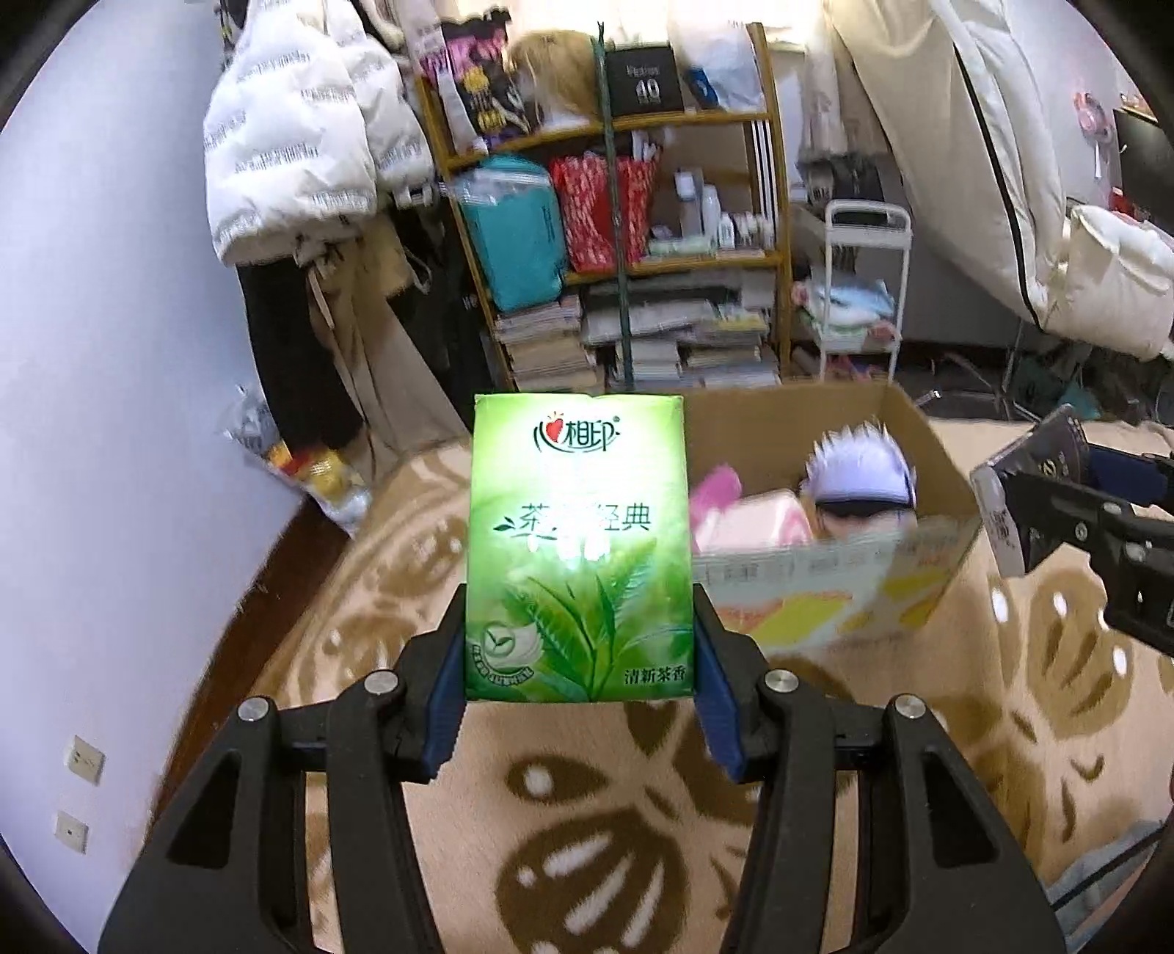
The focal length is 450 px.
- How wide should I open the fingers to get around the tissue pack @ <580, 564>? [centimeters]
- 5 centimeters or so.
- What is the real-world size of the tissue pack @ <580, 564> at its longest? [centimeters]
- I'd say 7 centimeters.
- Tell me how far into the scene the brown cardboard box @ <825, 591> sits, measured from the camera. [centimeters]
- 21 centimeters.
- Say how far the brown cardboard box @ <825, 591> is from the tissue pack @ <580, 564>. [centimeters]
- I'd say 17 centimeters.
